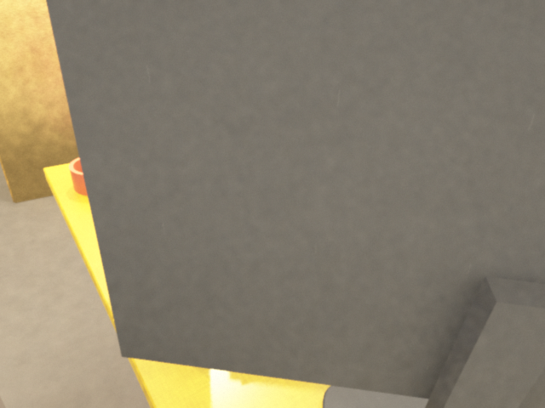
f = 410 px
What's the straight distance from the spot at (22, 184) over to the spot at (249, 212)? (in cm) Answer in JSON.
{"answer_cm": 221.1}
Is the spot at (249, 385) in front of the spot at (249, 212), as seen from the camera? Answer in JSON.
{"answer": false}
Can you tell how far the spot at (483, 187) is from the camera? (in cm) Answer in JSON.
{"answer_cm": 24.2}
